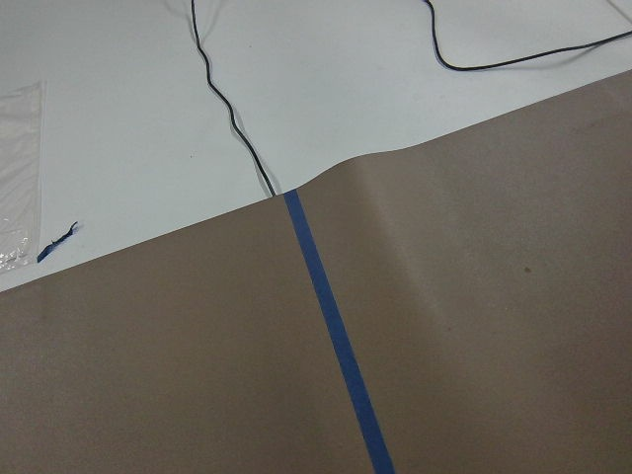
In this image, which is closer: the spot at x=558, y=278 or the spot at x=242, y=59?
the spot at x=558, y=278
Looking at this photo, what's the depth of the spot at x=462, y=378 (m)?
approximately 0.255 m
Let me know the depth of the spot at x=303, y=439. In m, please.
approximately 0.256 m
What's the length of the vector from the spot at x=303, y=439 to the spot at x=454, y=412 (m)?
approximately 0.084 m
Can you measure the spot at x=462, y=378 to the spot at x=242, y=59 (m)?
approximately 0.478 m
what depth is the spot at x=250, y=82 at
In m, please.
approximately 0.557 m
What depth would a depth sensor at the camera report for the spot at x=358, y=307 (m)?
approximately 0.285 m
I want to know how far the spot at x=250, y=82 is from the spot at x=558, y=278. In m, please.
approximately 0.420 m
